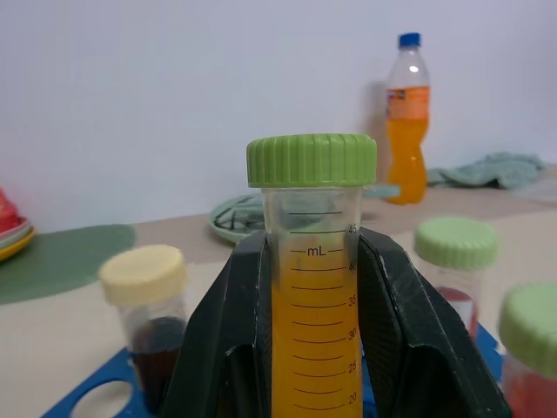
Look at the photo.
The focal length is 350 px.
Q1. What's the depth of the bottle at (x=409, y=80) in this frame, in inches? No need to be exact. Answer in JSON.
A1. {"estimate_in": 20}

